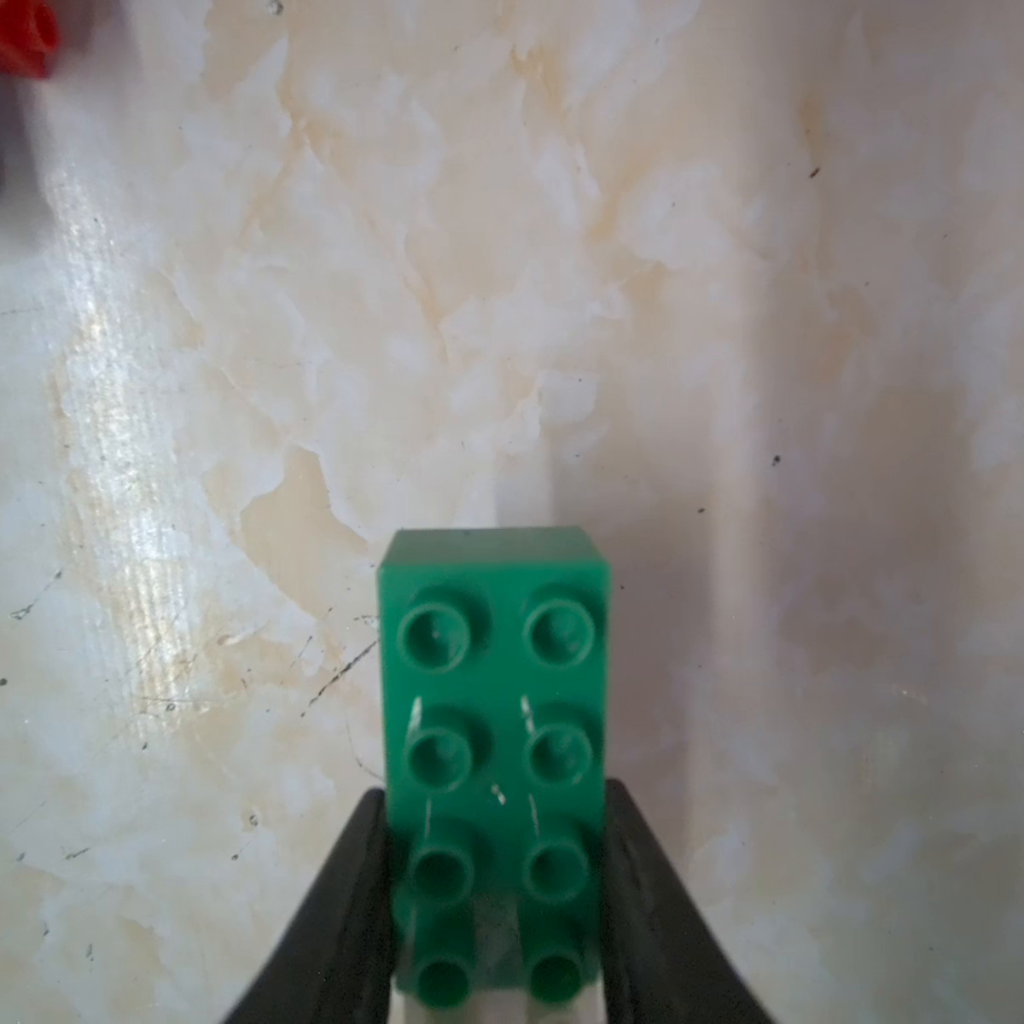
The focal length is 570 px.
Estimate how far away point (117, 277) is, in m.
0.139
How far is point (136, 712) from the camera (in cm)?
15.6
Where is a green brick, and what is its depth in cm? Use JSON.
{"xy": [491, 599], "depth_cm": 8.1}
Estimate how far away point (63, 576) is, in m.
0.148
